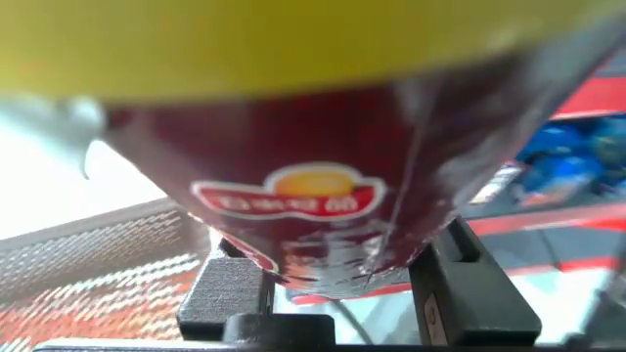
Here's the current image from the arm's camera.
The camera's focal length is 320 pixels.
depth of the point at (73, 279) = 34.7 cm.
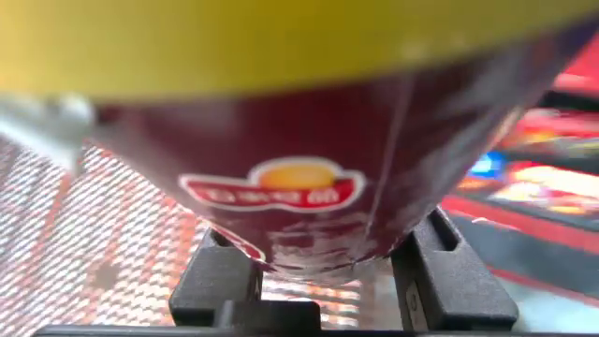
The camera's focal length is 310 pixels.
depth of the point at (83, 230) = 31.5 cm.
